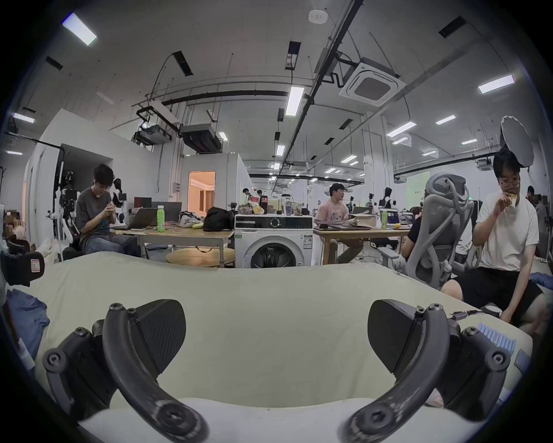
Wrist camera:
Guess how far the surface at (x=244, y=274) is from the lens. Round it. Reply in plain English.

The camera sees the surface at (x=244, y=274) at a depth of 0.8 metres.

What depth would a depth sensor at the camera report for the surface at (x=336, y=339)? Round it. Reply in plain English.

In this image, the depth of the surface at (x=336, y=339) is roughly 0.3 metres.

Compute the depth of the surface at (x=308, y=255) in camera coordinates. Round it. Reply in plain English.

From the lens, the surface at (x=308, y=255) is about 1.2 metres away.

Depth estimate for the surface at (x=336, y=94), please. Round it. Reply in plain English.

From the viewpoint of this photo, the surface at (x=336, y=94) is 4.4 metres away.

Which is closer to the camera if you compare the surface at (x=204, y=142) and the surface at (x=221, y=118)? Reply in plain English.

Between the surface at (x=204, y=142) and the surface at (x=221, y=118), the lens is nearest to the surface at (x=204, y=142).

